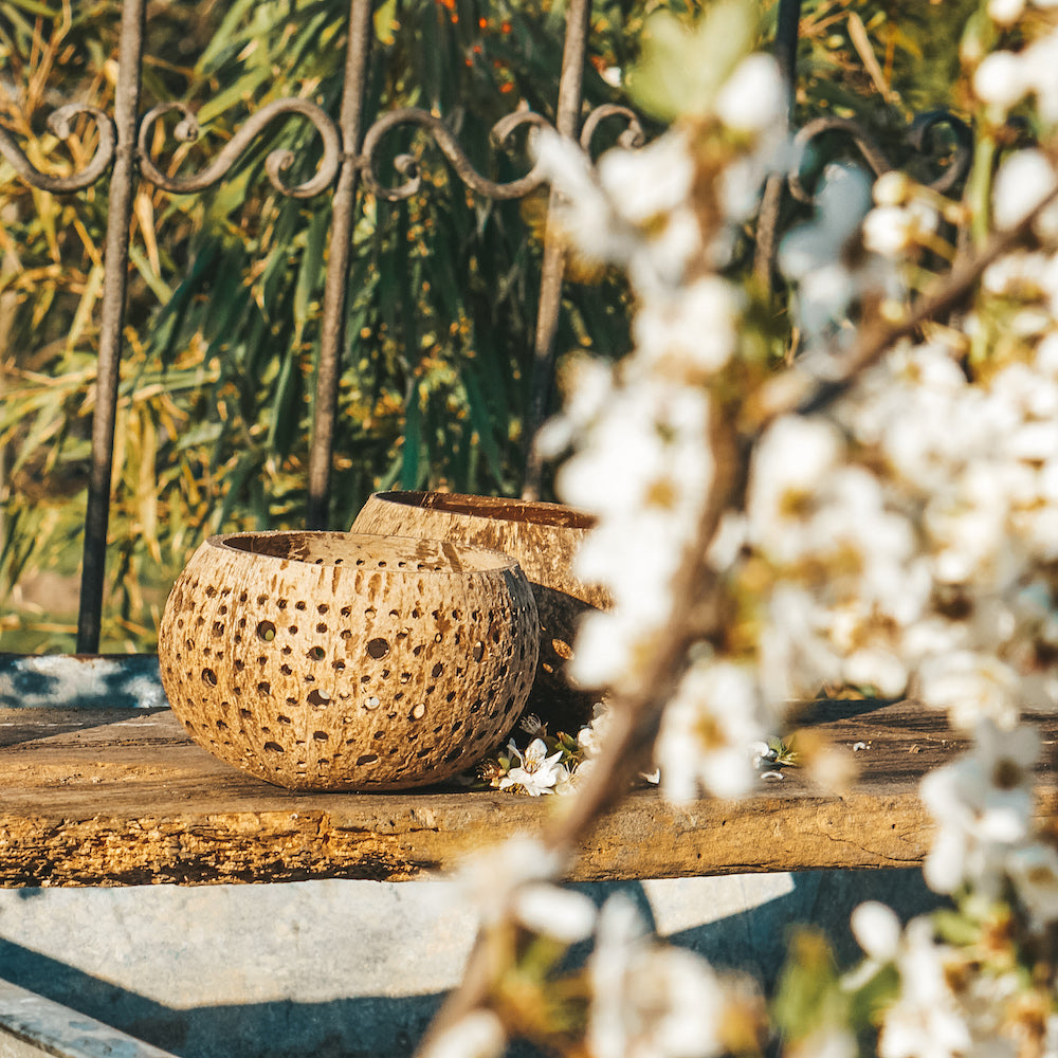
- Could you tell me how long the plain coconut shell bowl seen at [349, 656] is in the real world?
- 5.1 in.
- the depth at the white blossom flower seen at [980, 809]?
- 14.3 in.
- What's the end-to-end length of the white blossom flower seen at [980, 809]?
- 1.3 in.
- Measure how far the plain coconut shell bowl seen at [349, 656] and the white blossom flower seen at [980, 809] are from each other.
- 11.7 in.
